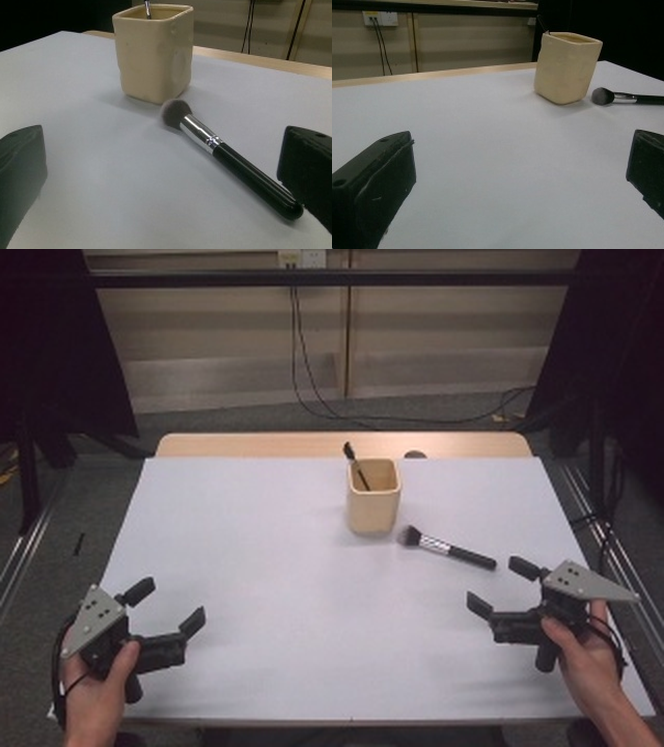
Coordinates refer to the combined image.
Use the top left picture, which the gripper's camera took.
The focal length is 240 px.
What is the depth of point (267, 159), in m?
0.223
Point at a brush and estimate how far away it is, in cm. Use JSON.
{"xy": [227, 159], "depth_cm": 21.0}
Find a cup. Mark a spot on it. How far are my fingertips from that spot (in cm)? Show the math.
Where the fingertips would meet: at (158, 130), depth: about 11.2 cm
Cup: at (153, 52), depth: about 26.9 cm
Ahead = object depth - fingertip depth = 26.9 - 11.2 = 15.7 cm
Right of the fingertips: about 0.7 cm
Down from the fingertips: about -7.9 cm
Total distance = sqrt(ahead^2 + right^2 + down^2) = sqrt(15.7^2 + 0.7^2 + (-7.9)^2) = 17.6 cm
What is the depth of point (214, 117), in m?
0.283
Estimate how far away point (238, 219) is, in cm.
17.7
